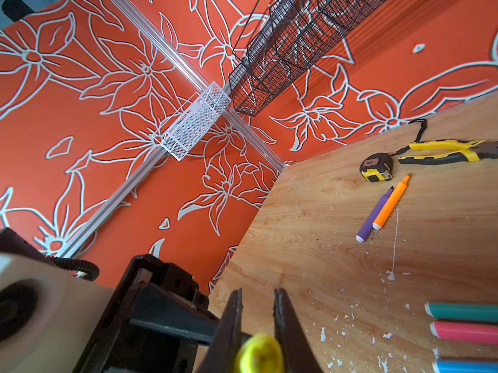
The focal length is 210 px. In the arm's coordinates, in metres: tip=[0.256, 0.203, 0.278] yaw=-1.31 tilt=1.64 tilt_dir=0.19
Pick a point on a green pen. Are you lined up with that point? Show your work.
Green pen: at (490, 314)
Spot straight below the gripper: (256, 299)
Offset right in the image ≈ 0.085 m
Offset up in the image ≈ 0.081 m (measured in the arm's xy plane; from this camera angle, the point appears below the landing spot)
Image right, in the arm's axes = (cos(yaw), sin(yaw)) = (cos(-1.31), sin(-1.31)) = (0.258, -0.966)
Image up, in the arm's axes = (-sin(yaw), cos(yaw)) = (0.966, 0.258)
Move = offset right · image right + offset up · image up = 0.085 · (0.258, -0.966) + 0.081 · (0.966, 0.258) = (0.100, -0.061) m
Goal = tip + move = (0.256, 0.203) + (0.100, -0.061) = (0.356, 0.142) m
Length of the move = √(0.100² + (-0.061)²) = 0.117 m
Lined up (within 0.02 m)? 0.117 ≥ 0.02, so no
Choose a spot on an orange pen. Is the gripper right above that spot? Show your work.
Orange pen: at (391, 202)
Spot straight below the gripper: (256, 299)
Offset right in the image ≈ 0.107 m
Offset up in the image ≈ 0.277 m
Image right, in the arm's axes = (cos(yaw), sin(yaw)) = (cos(-1.31), sin(-1.31)) = (0.258, -0.966)
Image up, in the arm's axes = (-sin(yaw), cos(yaw)) = (0.966, 0.258)
Move = offset right · image right + offset up · image up = 0.107 · (0.258, -0.966) + 0.277 · (0.966, 0.258) = (0.295, -0.032) m
Goal = tip + move = (0.256, 0.203) + (0.295, -0.032) = (0.551, 0.171) m
Length of the move = √(0.295² + (-0.032)²) = 0.297 m
Lined up (within 0.02 m)? 0.297 ≥ 0.02, so no
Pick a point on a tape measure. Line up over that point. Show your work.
Tape measure: at (375, 167)
Spot straight below the gripper: (256, 299)
Offset right in the image ≈ 0.139 m
Offset up in the image ≈ 0.359 m
Image right, in the arm's axes = (cos(yaw), sin(yaw)) = (cos(-1.31), sin(-1.31)) = (0.258, -0.966)
Image up, in the arm's axes = (-sin(yaw), cos(yaw)) = (0.966, 0.258)
Move = offset right · image right + offset up · image up = 0.139 · (0.258, -0.966) + 0.359 · (0.966, 0.258) = (0.383, -0.042) m
Goal = tip + move = (0.256, 0.203) + (0.383, -0.042) = (0.639, 0.161) m
Length of the move = √(0.383² + (-0.042)²) = 0.385 m
Lined up already (within 0.02 m)? 0.385 ≥ 0.02, so no
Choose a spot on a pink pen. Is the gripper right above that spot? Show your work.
Pink pen: at (496, 334)
Spot straight below the gripper: (256, 299)
Offset right in the image ≈ 0.076 m
Offset up in the image ≈ 0.066 m (measured in the arm's xy plane; from this camera angle, the point appears below the landing spot)
Image right, in the arm's axes = (cos(yaw), sin(yaw)) = (cos(-1.31), sin(-1.31)) = (0.258, -0.966)
Image up, in the arm's axes = (-sin(yaw), cos(yaw)) = (0.966, 0.258)
Move = offset right · image right + offset up · image up = 0.076 · (0.258, -0.966) + 0.066 · (0.966, 0.258) = (0.083, -0.056) m
Goal = tip + move = (0.256, 0.203) + (0.083, -0.056) = (0.339, 0.147) m
Length of the move = √(0.083² + (-0.056)²) = 0.100 m
Lined up (within 0.02 m)? 0.100 ≥ 0.02, so no
